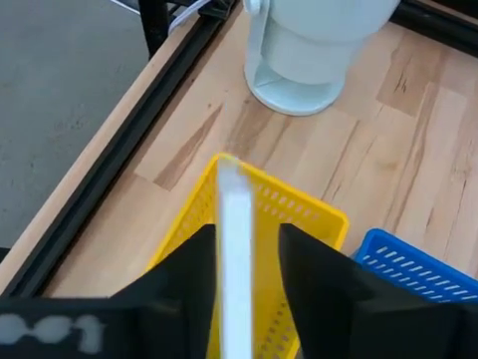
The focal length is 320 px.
The straight-line distance between the gripper tips and the yellow tray at (284,205) is 15.0 centimeters.
